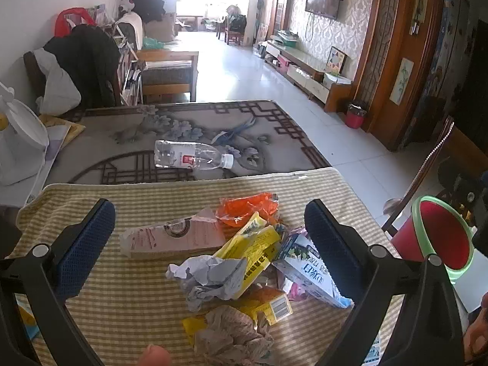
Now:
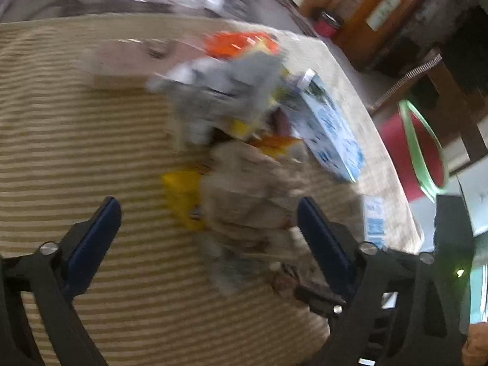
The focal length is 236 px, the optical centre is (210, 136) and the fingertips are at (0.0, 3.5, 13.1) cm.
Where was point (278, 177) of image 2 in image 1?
[243, 331]
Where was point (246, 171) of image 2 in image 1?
[224, 327]
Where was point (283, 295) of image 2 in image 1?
out of view
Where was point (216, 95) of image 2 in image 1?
[203, 288]
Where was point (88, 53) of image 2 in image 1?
[124, 236]
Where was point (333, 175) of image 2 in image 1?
[328, 304]
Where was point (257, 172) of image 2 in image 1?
[230, 329]
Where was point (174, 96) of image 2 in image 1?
[179, 282]
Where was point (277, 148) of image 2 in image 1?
[262, 302]
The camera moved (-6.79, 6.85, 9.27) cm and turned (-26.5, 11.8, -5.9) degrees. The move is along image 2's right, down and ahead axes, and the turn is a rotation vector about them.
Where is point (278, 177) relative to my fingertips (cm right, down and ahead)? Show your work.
Same point in image 1: (243, 331)
Lens distortion: noticeable, but triangulation still works here
With the camera's turn undone = (243, 331) rotated by (26.5, -11.8, 5.9) degrees = (181, 190)
Disparity in x = 181 - 278 = -97 px
Pixels from centre = 181 - 210 = -29 px
Depth = (focal length * move right - pixels from centre * move ahead) / disparity = (236 * (-6.79) - (-29) * 9.27) / (-97) = (-1602.44 - (-268.83)) / (-97) = -1333.61 / (-97) = 13.7 cm
Right of the camera ~ 4.2 cm
Down from the camera ~ 2.5 cm
Offset = (right, down, depth) - fingertips = (4.2, 2.5, 13.7) - (0.0, 3.5, 13.1) = (4.2, -1.0, 0.6) cm
Would the fingertips close on that exact spot? maybe
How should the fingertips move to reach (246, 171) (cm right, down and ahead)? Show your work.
Same point in image 1: (224, 327)
Lens distortion: noticeable, but triangulation still works here
With the camera's turn undone = (224, 327) rotated by (26.5, -11.8, 5.9) degrees = (166, 188)
Disparity in x = 166 - 246 = -80 px
Pixels from centre = 166 - 210 = -44 px
Depth = (focal length * move right - pixels from centre * move ahead) / disparity = (236 * (-6.79) - (-44) * 9.27) / (-80) = (-1602.44 - (-407.88)) / (-80) = -1194.56 / (-80) = 14.9 cm
Right of the camera = (x - centre x) * depth / focal length = (246 - 210) * 14.9 / 236 = 2.3 cm
Down from the camera = (y - centre y) * depth / focal length = (171 - 136) * 14.9 / 236 = 2.2 cm
Offset = (right, down, depth) - fingertips = (2.3, 2.2, 14.9) - (0.0, 3.5, 13.1) = (2.3, -1.3, 1.8) cm
Would the fingertips close on that exact spot? no
